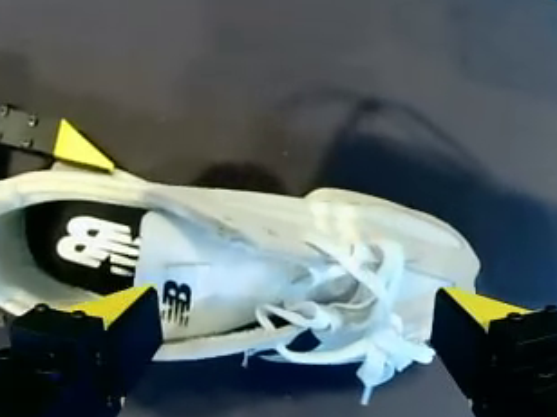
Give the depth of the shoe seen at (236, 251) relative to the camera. Roughly 5.4 inches from the viewpoint.
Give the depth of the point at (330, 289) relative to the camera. Roughly 6.4 inches from the viewpoint.
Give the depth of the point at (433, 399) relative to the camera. Roughly 10.7 inches from the viewpoint.
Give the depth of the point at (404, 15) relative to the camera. Roughly 10.4 inches from the viewpoint.
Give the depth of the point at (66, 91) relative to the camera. Roughly 8.5 inches from the viewpoint.
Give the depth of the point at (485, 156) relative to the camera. Roughly 11.0 inches from the viewpoint.
